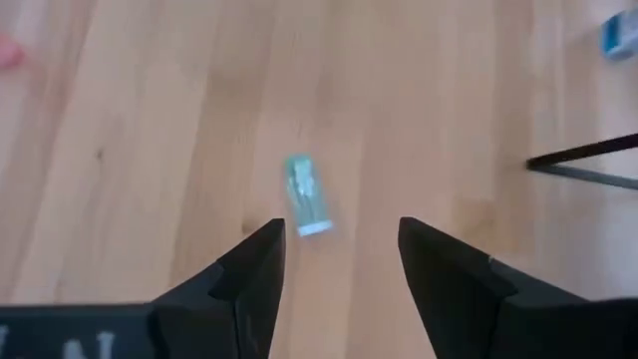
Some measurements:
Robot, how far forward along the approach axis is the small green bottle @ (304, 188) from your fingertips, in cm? about 16.0 cm
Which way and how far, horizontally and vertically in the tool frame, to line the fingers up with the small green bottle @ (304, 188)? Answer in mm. 24 mm left; 50 mm down
